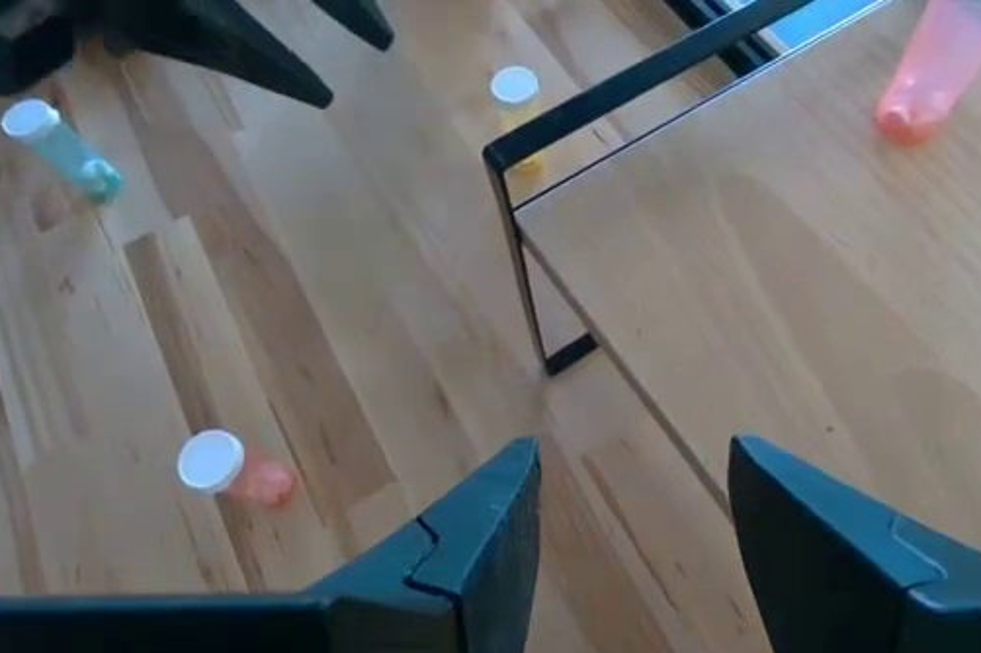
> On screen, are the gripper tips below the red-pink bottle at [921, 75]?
yes
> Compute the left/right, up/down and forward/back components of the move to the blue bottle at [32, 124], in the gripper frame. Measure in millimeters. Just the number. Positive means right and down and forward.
(-330, -52, 288)
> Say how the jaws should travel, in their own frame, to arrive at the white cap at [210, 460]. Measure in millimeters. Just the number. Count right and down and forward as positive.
(-177, 86, 148)
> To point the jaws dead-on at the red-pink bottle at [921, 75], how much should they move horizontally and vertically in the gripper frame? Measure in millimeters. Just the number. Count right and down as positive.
(99, -69)
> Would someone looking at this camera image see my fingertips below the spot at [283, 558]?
no
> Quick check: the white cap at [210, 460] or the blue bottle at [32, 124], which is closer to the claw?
white cap
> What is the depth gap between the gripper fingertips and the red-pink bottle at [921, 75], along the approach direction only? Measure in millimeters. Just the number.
130
